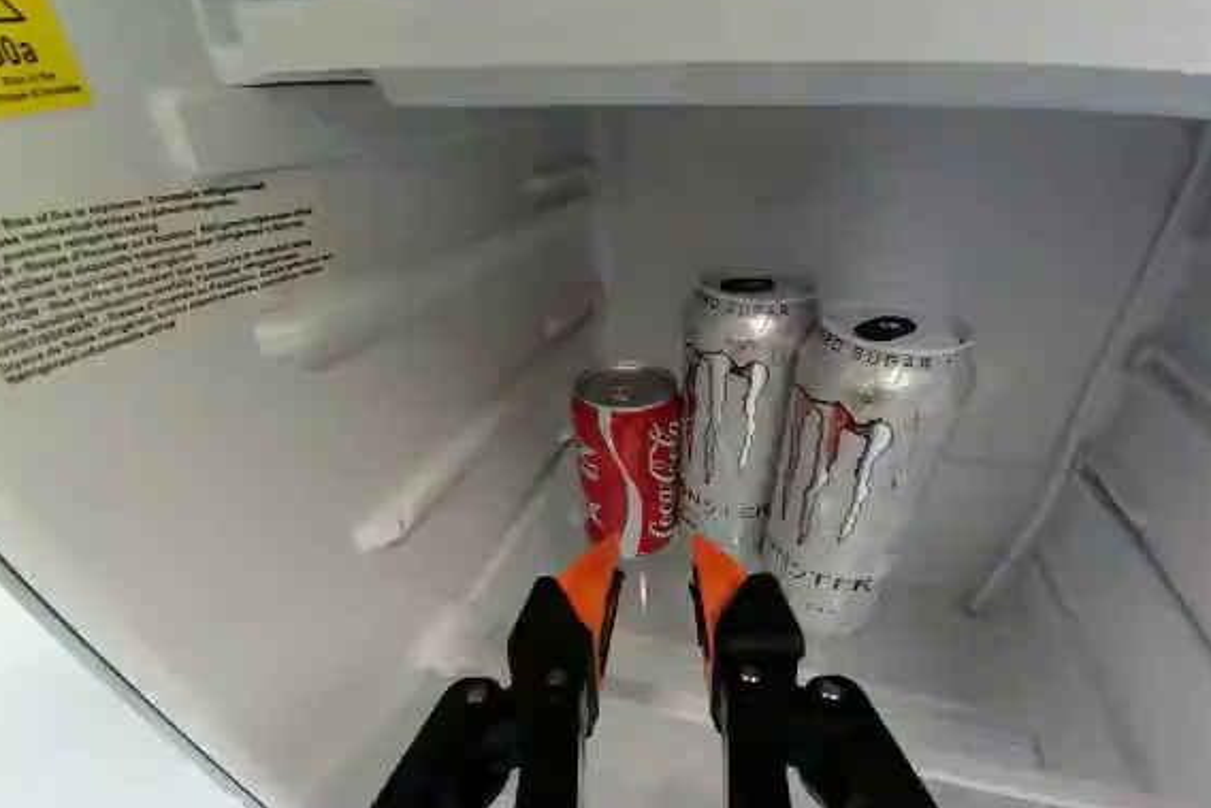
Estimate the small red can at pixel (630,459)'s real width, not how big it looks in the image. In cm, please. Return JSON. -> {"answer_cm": 5.3}
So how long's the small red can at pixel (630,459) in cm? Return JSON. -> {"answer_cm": 10.5}
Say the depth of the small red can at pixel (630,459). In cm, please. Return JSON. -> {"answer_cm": 25.7}
